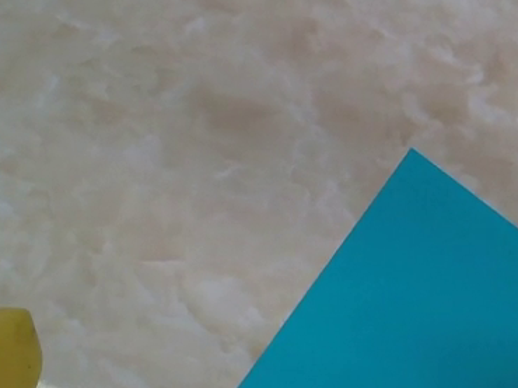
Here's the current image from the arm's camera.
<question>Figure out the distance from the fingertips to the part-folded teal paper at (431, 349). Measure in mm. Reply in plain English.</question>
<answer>The distance from the fingertips to the part-folded teal paper at (431, 349) is 236 millimeters.</answer>
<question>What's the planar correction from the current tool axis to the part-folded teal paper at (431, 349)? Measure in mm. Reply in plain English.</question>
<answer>The in-plane displacement from the gripper axis to the part-folded teal paper at (431, 349) amounts to 66 millimeters to the right and 167 millimeters down.</answer>
